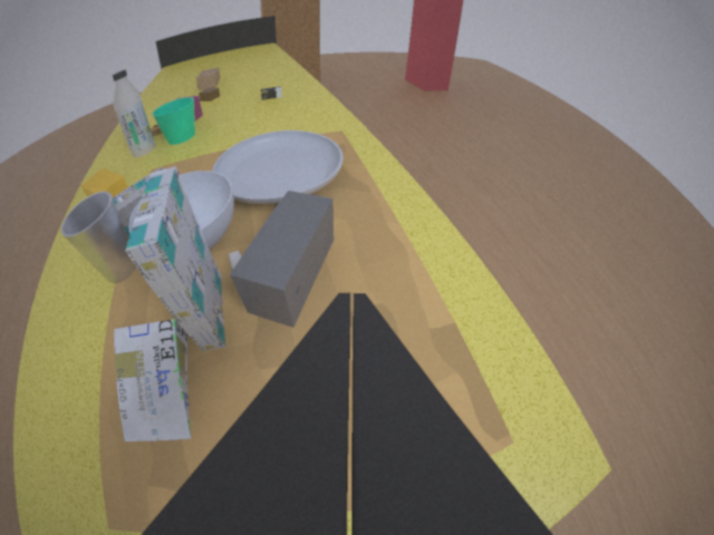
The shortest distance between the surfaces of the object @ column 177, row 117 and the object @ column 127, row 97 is 16 millimeters.
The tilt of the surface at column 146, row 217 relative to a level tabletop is 0°.
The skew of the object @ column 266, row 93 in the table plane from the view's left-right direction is 15°.
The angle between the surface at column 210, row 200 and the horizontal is 55°.
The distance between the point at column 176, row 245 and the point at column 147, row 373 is 132 millimeters.
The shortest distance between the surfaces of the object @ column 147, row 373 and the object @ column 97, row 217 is 90 millimeters.
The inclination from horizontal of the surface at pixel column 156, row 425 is 16°.
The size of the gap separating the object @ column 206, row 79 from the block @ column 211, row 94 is 97 millimeters.
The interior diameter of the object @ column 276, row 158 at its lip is 190 millimeters.
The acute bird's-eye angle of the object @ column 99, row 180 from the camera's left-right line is 25°.
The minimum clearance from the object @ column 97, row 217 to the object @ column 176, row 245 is 95 millimeters.
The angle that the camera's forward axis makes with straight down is 39°.
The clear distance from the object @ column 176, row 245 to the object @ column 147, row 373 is 16 millimeters.
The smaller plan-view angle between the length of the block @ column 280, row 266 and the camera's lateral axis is 74°.
